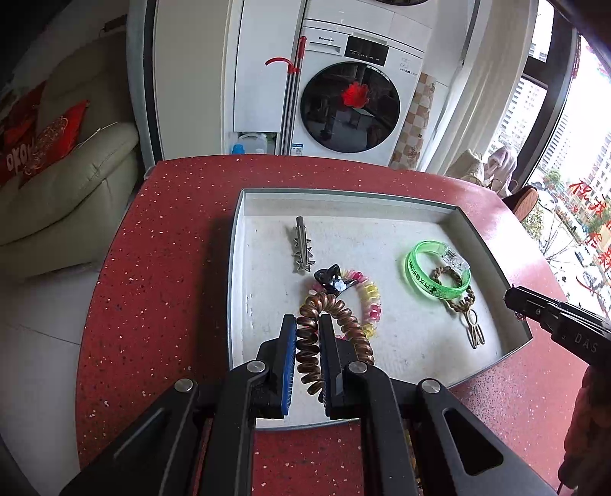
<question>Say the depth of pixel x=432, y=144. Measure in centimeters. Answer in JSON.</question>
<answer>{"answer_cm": 119}</answer>
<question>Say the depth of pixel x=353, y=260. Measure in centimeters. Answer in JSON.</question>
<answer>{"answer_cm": 23}</answer>
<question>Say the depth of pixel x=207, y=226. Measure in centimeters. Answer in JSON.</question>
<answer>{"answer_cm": 24}</answer>
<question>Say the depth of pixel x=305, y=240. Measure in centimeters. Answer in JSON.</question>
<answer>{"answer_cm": 23}</answer>
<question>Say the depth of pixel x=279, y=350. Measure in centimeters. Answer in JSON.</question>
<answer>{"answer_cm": 8}</answer>
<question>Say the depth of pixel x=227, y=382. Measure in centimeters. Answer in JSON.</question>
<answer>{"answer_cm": 6}</answer>
